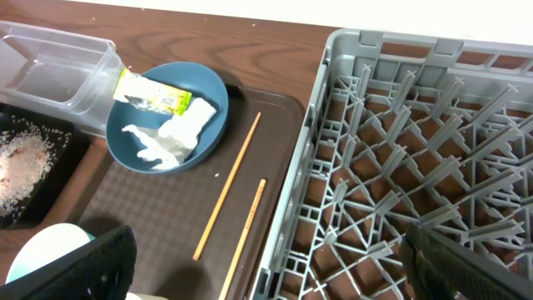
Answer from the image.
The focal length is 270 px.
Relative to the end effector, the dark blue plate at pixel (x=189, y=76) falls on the left.
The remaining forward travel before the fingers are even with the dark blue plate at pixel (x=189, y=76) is 399 mm.
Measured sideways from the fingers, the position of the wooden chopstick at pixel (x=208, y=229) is 78 mm to the left.
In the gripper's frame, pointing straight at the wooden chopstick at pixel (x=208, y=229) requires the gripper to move down.
